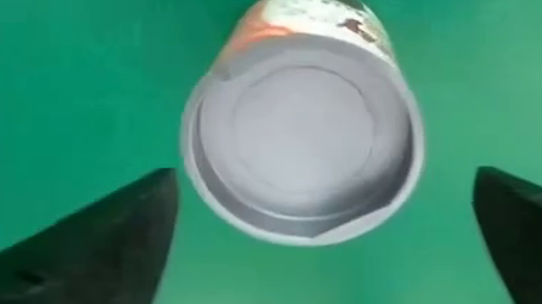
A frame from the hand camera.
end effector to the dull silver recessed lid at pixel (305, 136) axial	2.4 centimeters
